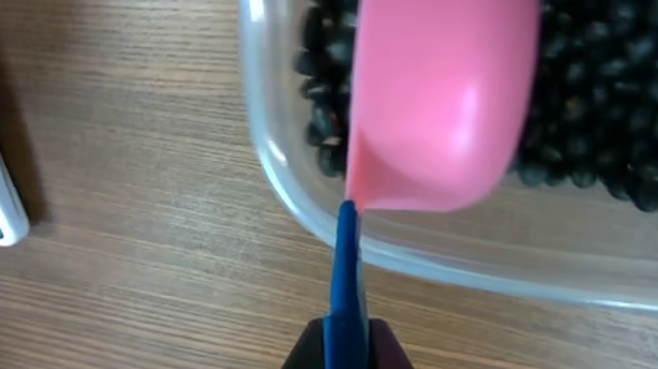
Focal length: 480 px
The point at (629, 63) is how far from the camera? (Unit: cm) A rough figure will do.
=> Roughly 13 cm.
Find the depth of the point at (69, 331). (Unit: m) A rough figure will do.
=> Roughly 0.31 m.
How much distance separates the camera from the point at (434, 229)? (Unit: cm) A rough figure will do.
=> Roughly 20 cm.
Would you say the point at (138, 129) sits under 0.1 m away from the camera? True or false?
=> False.
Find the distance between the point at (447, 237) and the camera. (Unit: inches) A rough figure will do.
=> Roughly 8 in.
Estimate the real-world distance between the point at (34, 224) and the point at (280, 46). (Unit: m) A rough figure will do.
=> Roughly 0.23 m.
